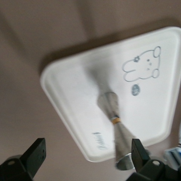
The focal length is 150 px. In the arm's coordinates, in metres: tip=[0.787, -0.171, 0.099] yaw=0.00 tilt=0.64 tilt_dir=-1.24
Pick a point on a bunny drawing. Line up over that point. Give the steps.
Bunny drawing: pixel (142, 68)
Spot straight below the gripper: (76, 92)
Offset right in the picture ≈ 0.109 m
Offset up in the picture ≈ 0.029 m
Picture right, in the arm's axes = (cos(yaw), sin(yaw)) = (cos(0.00), sin(0.00)) = (1.000, 0.000)
Picture up, in the arm's axes = (-sin(yaw), cos(yaw)) = (0.000, 1.000)
Move = offset right * picture right + offset up * picture up = 0.109 * (1.000, 0.000) + 0.029 * (0.000, 1.000) = (0.109, 0.029) m
Goal = tip + move = (0.787, -0.171) + (0.109, 0.029) = (0.896, -0.142) m
Length of the move = sqrt(0.109^2 + 0.029^2) = 0.113 m
Lined up to begin with (within 0.02 m)? 0.113 >= 0.02, so no
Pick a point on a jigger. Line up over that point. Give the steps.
Jigger: pixel (115, 130)
Spot straight below the gripper: (76, 92)
Offset right in the picture ≈ 0.044 m
Offset up in the picture ≈ -0.025 m
Picture right, in the arm's axes = (cos(yaw), sin(yaw)) = (cos(0.00), sin(0.00)) = (1.000, 0.000)
Picture up, in the arm's axes = (-sin(yaw), cos(yaw)) = (0.000, 1.000)
Move = offset right * picture right + offset up * picture up = 0.044 * (1.000, 0.000) + (-0.025) * (0.000, 1.000) = (0.044, -0.025) m
Goal = tip + move = (0.787, -0.171) + (0.044, -0.025) = (0.831, -0.196) m
Length of the move = sqrt(0.044^2 + (-0.025)^2) = 0.051 m
Lined up to begin with (within 0.02 m)? 0.051 >= 0.02, so no
